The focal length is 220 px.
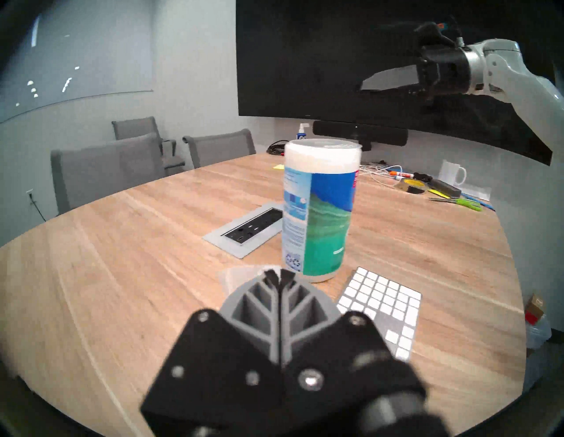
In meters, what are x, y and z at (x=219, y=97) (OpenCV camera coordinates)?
(-0.474, -0.933, 1.583)

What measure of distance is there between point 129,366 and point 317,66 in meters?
1.233

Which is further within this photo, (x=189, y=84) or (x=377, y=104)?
(x=189, y=84)

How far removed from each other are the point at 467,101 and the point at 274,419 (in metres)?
1.078

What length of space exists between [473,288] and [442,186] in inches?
21.81

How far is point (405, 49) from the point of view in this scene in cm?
72.5

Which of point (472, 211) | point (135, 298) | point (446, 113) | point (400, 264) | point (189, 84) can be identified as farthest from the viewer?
point (189, 84)

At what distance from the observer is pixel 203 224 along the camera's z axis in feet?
1.678

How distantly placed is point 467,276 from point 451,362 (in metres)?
0.211

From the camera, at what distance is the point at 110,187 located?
77.6 centimetres

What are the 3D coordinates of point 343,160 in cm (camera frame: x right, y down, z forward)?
(7.7, -6.9, 25.7)

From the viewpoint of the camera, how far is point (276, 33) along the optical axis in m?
1.005

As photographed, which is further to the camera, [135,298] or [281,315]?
[135,298]

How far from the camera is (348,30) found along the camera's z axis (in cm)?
81.6

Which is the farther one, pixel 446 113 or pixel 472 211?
pixel 446 113

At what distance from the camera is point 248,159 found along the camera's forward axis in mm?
1141

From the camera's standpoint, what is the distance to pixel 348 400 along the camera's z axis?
0.045 metres

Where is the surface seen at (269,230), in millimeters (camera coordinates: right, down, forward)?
(-25, 31, 494)

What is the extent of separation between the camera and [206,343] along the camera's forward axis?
0.065 meters

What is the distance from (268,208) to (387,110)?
2.366 feet

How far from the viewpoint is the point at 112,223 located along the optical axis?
0.505 metres

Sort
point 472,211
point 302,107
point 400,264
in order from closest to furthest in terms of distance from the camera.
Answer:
point 400,264 < point 472,211 < point 302,107

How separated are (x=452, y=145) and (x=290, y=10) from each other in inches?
40.47
